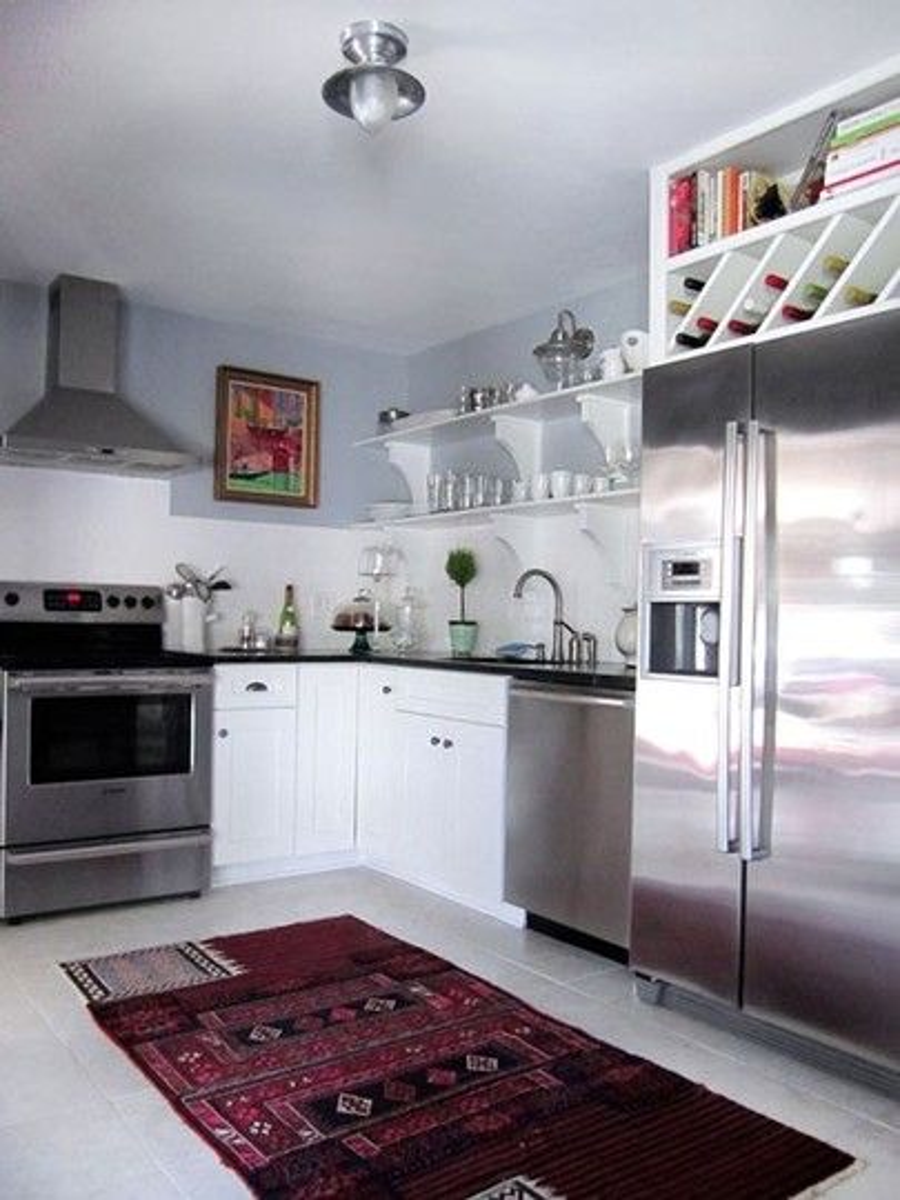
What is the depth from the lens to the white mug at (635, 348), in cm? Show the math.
Opposite edges: (634, 329), (634, 372)
Physical size parallel to the image plane ≈ 14.2 cm
Size in the image = 372 − 329 = 43 px
Focal length ≈ 1010 px
Depth = focal length × physical size / size in the image = 1010 × 14.2 / 43 = 333.5 cm
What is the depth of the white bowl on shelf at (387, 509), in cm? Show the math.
Opposite edges: (367, 511), (411, 509)
Physical size parallel to the image plane ≈ 21.4 cm
Size in the image = √((411 − 367)² + (511 − 509)²) = 44 px
Depth = focal length × physical size / size in the image = 1010 × 21.4 / 44 = 491.2 cm
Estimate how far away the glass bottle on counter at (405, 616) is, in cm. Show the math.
Opposite edges: (406, 587), (406, 652)
Physical size parallel to the image plane ≈ 31.4 cm
Size in the image = 652 − 587 = 65 px
Depth = focal length × physical size / size in the image = 1010 × 31.4 / 65 = 487.9 cm
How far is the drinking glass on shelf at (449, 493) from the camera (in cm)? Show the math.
Opposite edges: (450, 470), (450, 511)
Physical size parallel to the image plane ≈ 18.1 cm
Size in the image = 511 − 470 = 41 px
Depth = focal length × physical size / size in the image = 1010 × 18.1 / 41 = 445.9 cm
